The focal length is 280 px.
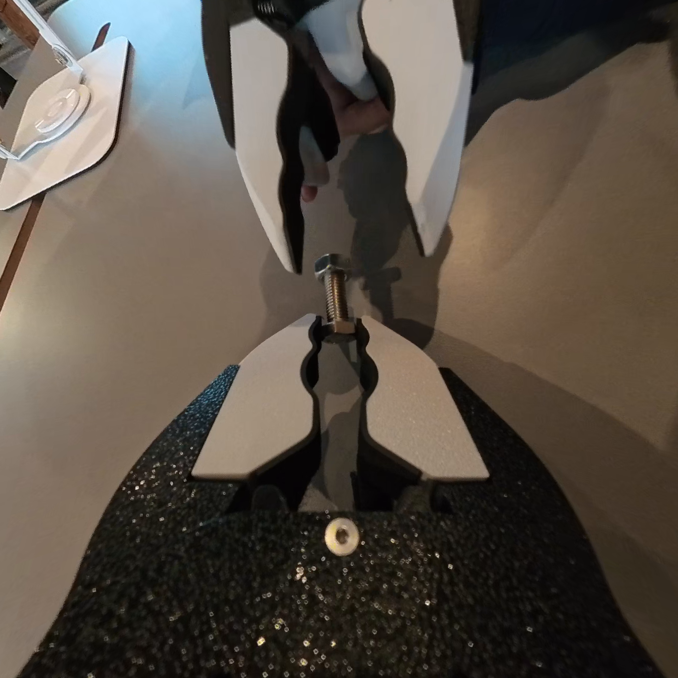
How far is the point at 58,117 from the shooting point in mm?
314

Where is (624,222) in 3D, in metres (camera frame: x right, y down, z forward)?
(0.130, -0.053, 0.129)

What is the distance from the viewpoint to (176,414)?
16.6 centimetres

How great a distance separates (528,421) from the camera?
0.12 m

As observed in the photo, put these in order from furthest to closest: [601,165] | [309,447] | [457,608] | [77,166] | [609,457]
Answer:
[77,166], [601,165], [609,457], [309,447], [457,608]

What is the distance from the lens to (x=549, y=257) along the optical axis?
134 millimetres

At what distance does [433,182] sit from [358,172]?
0.10 metres

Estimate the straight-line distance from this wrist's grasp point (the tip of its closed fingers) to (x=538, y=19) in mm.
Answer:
216

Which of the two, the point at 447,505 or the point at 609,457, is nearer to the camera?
the point at 447,505

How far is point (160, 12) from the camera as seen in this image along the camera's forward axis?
1.157 feet

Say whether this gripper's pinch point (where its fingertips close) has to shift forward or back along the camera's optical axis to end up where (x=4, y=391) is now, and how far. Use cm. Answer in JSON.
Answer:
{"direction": "forward", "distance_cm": 7.2}

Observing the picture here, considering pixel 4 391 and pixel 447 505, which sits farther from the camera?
pixel 4 391

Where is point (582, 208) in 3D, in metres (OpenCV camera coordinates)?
(0.117, -0.063, 0.137)

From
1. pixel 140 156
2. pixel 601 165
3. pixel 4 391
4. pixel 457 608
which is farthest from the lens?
pixel 140 156

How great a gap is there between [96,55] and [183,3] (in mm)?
128

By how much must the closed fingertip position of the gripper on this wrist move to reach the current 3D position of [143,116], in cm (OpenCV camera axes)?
(-19.6, -21.4, 14.1)

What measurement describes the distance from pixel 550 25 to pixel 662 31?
55mm

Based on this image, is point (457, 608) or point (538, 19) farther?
point (538, 19)

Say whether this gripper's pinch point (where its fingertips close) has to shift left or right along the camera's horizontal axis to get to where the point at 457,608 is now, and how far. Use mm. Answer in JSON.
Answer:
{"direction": "right", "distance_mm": 17}

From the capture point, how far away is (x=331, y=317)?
0.12 metres

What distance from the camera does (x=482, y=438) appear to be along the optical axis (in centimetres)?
7.2

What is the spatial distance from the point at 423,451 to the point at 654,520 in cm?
9.9

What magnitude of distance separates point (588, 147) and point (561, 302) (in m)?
0.09

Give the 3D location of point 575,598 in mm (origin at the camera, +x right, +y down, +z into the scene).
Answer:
(38, 42, 46)

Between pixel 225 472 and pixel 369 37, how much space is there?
0.451ft

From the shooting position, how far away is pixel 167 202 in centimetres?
23.1

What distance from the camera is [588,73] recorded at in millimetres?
158
